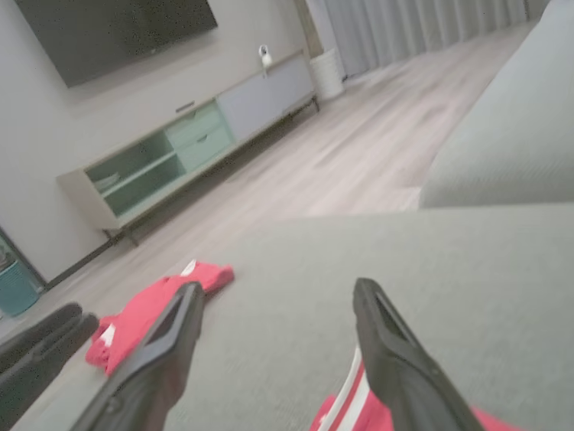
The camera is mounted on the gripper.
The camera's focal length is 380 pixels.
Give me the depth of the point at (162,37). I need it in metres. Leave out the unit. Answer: 2.58
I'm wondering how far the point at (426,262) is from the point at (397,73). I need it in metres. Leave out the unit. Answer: 3.33
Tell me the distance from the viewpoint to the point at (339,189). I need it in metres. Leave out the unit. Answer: 1.61
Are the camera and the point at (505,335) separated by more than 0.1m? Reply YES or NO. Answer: YES
